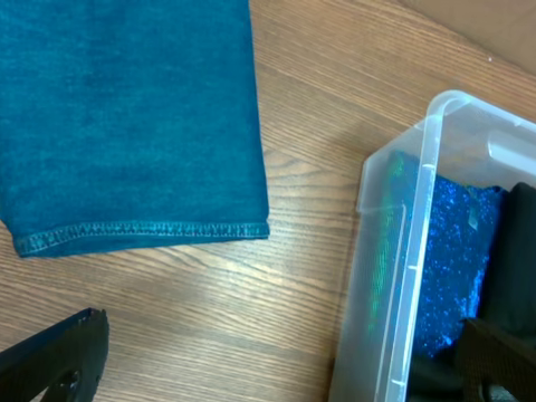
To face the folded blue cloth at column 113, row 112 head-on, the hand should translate 133 mm left and 10 mm up.
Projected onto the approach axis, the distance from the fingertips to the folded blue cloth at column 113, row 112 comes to 220 mm.
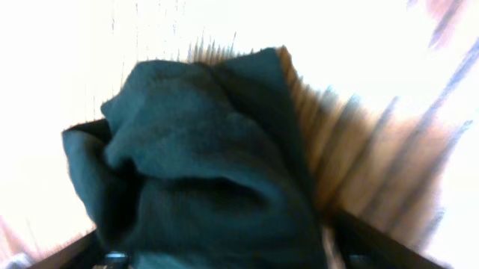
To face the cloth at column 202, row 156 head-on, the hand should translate 10 mm left and 34 mm up.
